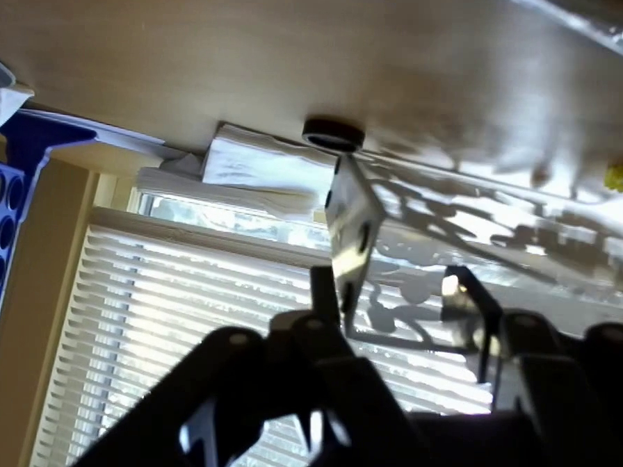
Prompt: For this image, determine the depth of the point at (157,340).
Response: 816 millimeters

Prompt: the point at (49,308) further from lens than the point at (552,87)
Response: yes

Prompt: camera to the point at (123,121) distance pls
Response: 355 millimeters

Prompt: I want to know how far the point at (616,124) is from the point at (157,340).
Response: 753 millimeters

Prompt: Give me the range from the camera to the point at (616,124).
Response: 189 millimeters

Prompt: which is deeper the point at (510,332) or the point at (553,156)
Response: the point at (553,156)

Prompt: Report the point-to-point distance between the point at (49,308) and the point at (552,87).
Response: 842 millimeters

